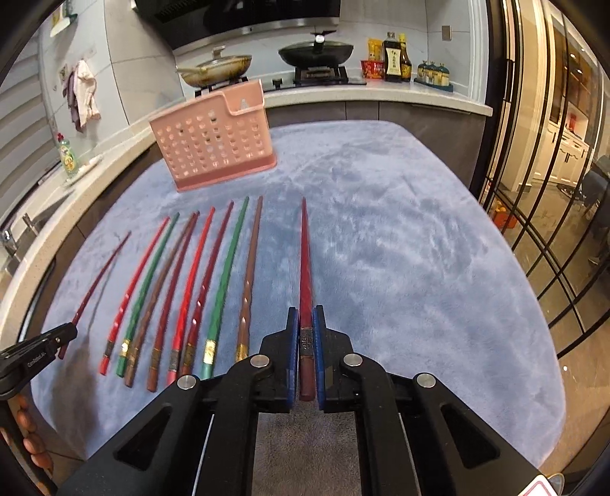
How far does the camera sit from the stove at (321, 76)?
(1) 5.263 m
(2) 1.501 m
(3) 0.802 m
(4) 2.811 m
3
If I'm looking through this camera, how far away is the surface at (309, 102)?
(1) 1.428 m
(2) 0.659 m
2
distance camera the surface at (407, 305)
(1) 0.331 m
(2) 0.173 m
2
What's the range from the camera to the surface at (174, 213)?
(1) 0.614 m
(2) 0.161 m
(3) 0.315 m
3
